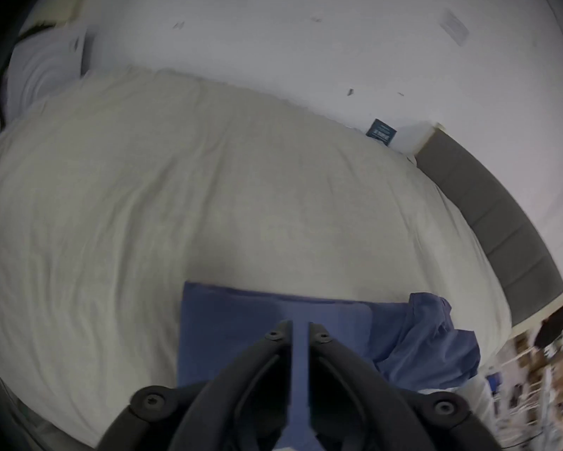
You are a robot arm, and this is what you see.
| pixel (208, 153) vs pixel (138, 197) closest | Pixel (138, 197) |
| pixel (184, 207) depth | 25 cm |
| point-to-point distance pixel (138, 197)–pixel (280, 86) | 95 cm |
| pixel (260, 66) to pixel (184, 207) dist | 94 cm |
